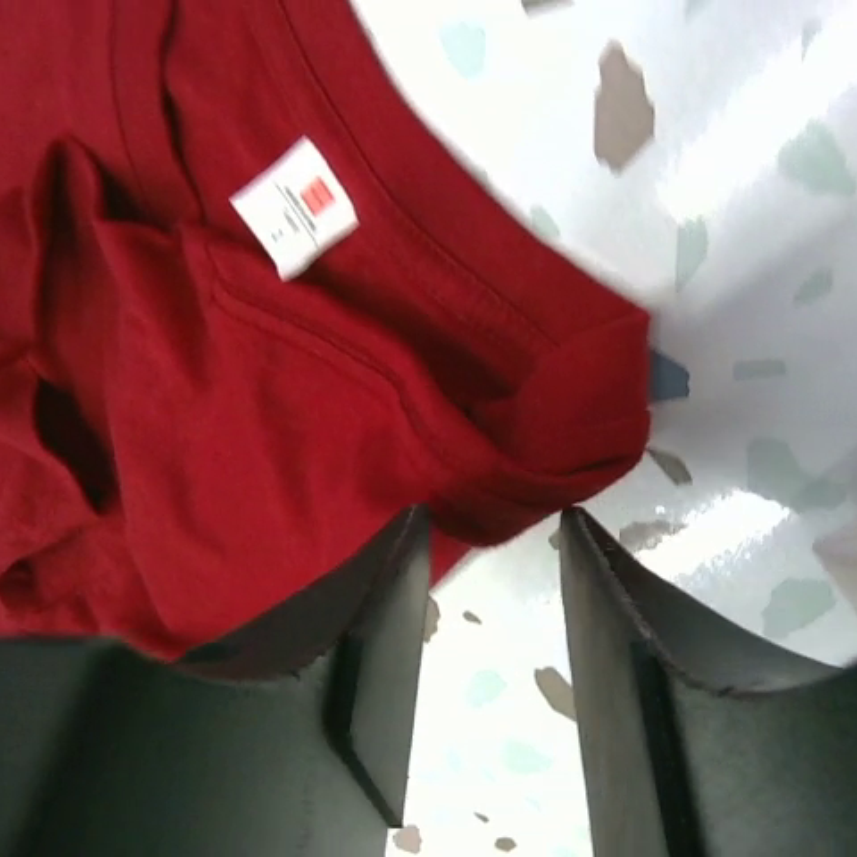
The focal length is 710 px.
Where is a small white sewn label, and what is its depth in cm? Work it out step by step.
Pixel: (297, 209)
Edges: (268, 168), (324, 251)
Size in pixels = √((324 - 268)² + (251 - 168)²) = 100 px
Physical size ≈ 2.5 cm
Depth = focal length × physical size / size in pixels = 710 × 2.5 / 100 = 17.8 cm
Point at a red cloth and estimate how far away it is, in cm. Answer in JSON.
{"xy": [166, 432], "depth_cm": 21.5}
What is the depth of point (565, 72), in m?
0.141
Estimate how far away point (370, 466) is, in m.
0.187
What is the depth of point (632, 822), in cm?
7.6
